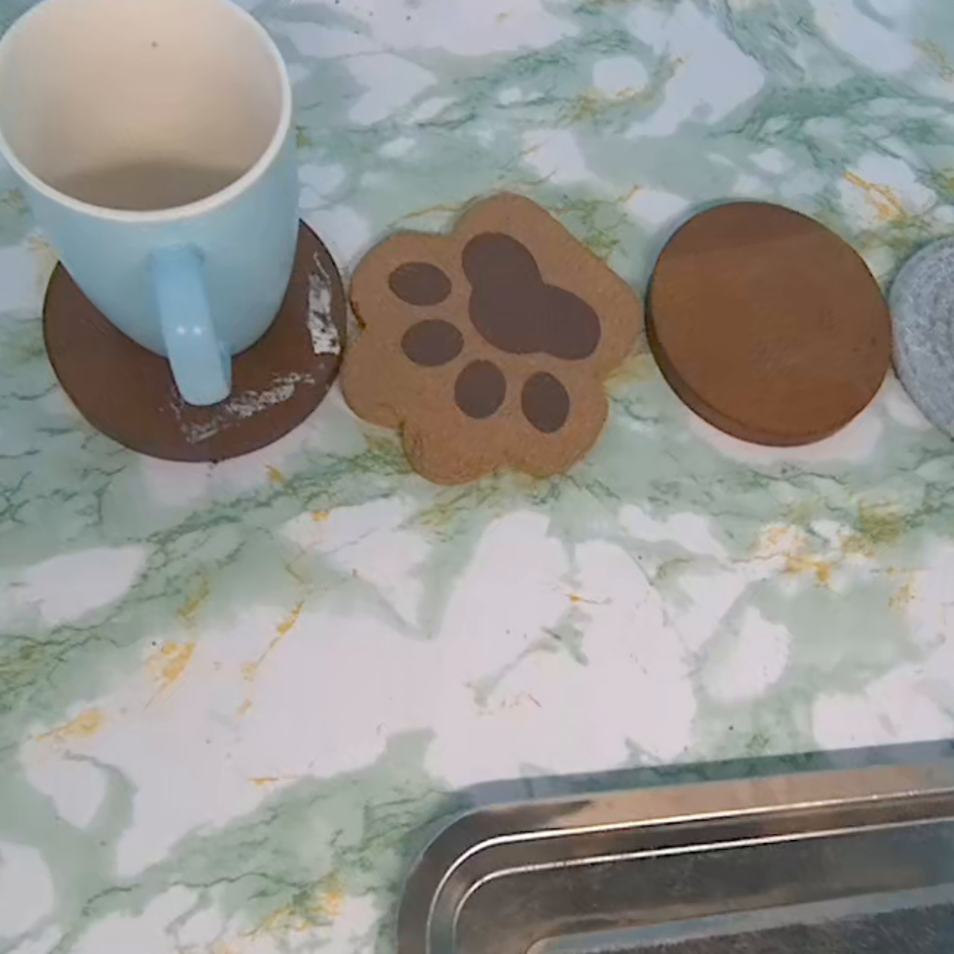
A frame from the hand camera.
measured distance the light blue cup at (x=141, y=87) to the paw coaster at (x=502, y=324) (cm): 15.7
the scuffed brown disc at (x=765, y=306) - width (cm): 11.0
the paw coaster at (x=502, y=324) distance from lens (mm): 413
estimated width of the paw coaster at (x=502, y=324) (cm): 12.1
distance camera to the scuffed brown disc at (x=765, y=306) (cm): 43.4
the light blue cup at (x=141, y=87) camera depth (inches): 12.8
